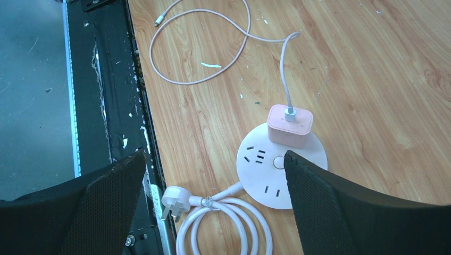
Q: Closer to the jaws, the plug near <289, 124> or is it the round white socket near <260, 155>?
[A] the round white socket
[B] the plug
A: [B]
